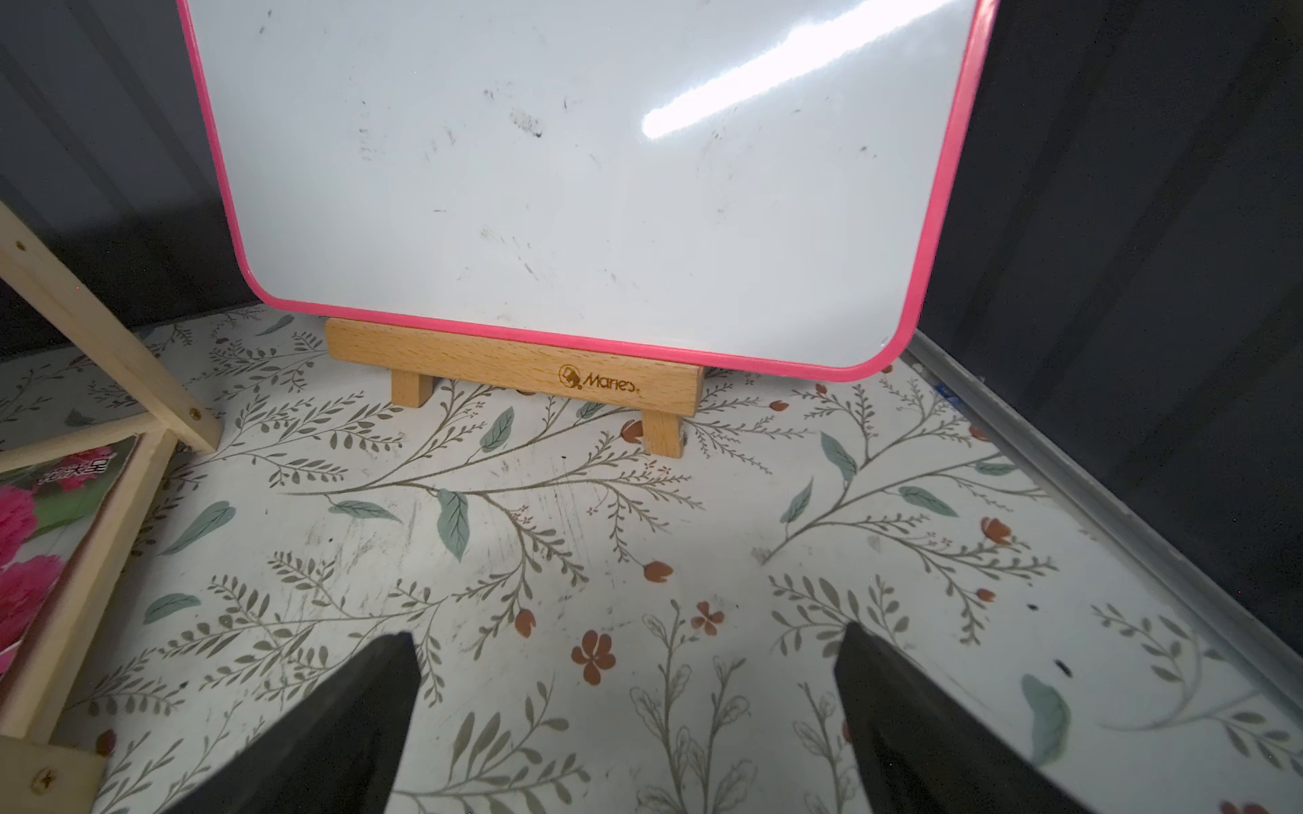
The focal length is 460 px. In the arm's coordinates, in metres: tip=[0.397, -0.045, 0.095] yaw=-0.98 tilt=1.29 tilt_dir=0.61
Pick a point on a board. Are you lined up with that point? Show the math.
Board: at (667, 179)
Where the gripper would land if lowered straight down: (652, 766)
Gap right in the picture ≈ 0.015 m
Gap up in the picture ≈ 0.164 m
Picture right, in the arm's axes = (cos(yaw), sin(yaw)) = (cos(-0.98), sin(-0.98)) = (0.557, -0.830)
Picture up, in the arm's axes = (-sin(yaw), cos(yaw)) = (0.830, 0.557)
Move = gap right × picture right + gap up × picture up = 0.015 × (0.557, -0.830) + 0.164 × (0.830, 0.557) = (0.144, 0.079) m
Target = tip + move = (0.397, -0.045) + (0.144, 0.079) = (0.541, 0.034) m
Distance to move = √(0.144² + 0.079²) = 0.164 m
Lined up (within 0.02 m)? 0.164 ≥ 0.02, so no
